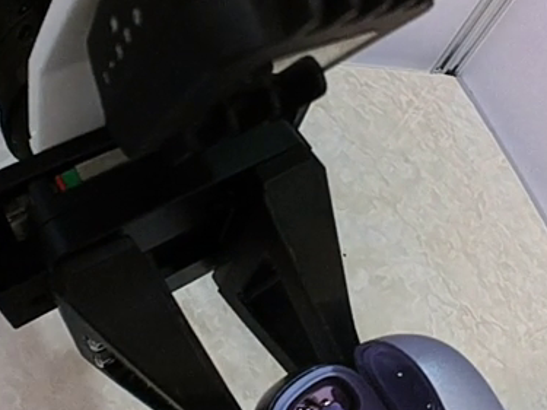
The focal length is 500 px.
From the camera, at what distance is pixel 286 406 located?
0.325 feet

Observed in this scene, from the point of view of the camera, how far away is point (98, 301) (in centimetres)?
9.6

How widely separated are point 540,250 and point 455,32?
0.392 m

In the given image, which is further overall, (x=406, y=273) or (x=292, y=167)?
(x=406, y=273)

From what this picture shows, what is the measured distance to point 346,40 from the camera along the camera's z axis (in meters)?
0.061

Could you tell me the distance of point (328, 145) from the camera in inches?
22.14

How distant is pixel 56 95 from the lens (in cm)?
9.3

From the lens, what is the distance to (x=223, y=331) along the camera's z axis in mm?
396

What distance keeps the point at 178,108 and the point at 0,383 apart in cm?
34.0

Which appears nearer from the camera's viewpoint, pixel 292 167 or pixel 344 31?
pixel 344 31

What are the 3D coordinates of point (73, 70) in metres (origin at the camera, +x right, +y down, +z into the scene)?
(-0.038, -0.025, 0.088)

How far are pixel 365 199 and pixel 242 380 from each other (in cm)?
24.7

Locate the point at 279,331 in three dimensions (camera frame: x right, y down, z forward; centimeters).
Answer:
(0.2, 3.8, 14.6)

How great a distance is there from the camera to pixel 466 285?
510mm

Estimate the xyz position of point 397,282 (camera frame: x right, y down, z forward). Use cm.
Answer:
(12.3, 7.7, 48.2)

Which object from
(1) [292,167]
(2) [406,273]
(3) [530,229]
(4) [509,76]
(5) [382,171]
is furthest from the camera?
(4) [509,76]

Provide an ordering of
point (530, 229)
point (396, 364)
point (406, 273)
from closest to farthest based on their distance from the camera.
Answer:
1. point (396, 364)
2. point (406, 273)
3. point (530, 229)

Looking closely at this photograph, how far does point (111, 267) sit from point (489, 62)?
30.67 inches

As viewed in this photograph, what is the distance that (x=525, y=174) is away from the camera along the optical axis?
691 millimetres

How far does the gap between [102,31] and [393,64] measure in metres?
0.787

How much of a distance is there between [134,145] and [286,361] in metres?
0.094

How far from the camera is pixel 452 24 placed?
0.741 meters

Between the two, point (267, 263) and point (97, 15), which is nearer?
point (97, 15)
